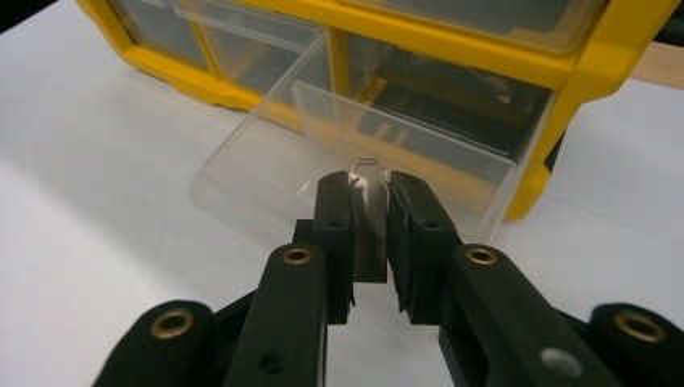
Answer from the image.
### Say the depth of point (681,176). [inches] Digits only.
9.5

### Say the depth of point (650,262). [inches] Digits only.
8.4

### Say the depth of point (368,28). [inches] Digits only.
7.0

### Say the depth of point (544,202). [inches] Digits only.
9.4

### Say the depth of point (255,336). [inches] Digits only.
2.0

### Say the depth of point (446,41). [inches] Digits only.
6.3

